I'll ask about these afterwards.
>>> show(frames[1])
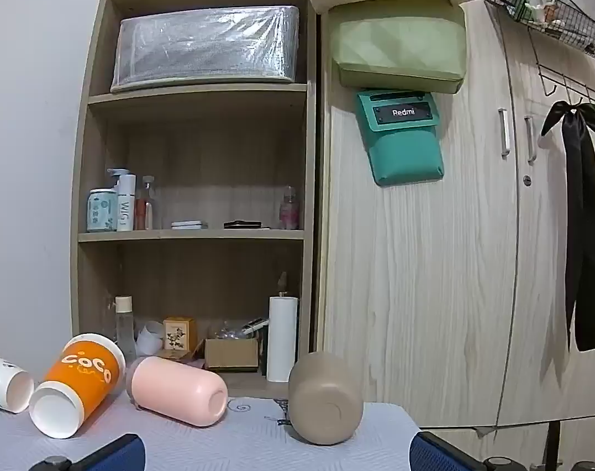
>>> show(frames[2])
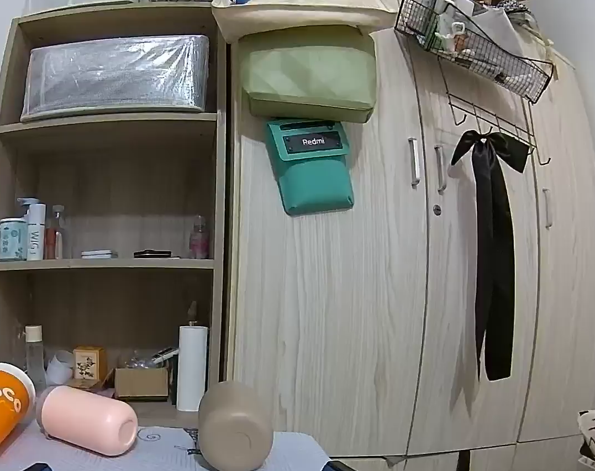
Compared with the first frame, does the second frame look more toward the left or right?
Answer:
right
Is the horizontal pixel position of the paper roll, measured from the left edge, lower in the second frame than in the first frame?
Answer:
yes
